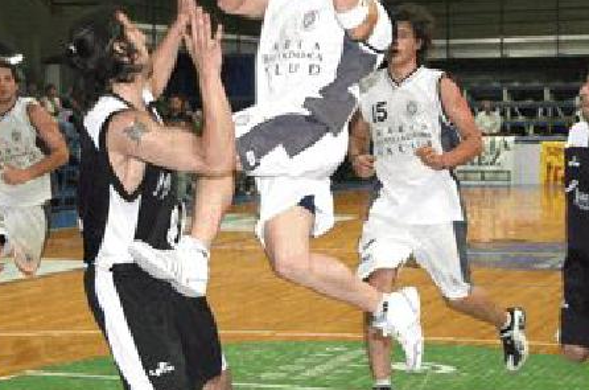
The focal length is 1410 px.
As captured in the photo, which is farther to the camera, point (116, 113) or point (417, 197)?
point (417, 197)

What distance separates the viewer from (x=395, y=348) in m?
9.26

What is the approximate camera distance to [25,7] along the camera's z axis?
27.9 meters

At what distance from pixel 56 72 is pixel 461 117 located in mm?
21938

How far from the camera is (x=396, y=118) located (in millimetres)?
7248

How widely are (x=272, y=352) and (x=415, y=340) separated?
11.1 feet

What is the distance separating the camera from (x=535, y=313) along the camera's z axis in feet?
35.5

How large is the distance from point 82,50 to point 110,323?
879 millimetres

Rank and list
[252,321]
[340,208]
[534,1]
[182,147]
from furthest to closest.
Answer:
[534,1] → [340,208] → [252,321] → [182,147]

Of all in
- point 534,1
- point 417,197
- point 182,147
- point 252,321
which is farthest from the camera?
point 534,1

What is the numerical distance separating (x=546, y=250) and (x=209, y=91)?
462 inches

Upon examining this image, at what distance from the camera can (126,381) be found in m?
4.60

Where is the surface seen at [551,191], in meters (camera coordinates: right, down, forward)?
(4.85, -0.08, 26.55)

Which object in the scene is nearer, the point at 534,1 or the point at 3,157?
the point at 3,157

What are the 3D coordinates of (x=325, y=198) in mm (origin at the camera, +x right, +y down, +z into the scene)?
(132, 17, 6035)

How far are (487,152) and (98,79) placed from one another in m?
25.1

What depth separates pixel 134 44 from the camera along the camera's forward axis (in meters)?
4.61

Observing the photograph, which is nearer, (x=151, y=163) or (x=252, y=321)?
(x=151, y=163)

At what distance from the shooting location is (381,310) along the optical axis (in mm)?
5868

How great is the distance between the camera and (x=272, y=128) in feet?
19.1

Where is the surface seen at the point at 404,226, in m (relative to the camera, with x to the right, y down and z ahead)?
(0.57, 0.16, 7.26)

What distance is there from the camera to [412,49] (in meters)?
7.17

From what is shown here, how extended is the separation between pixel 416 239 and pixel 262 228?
150 cm
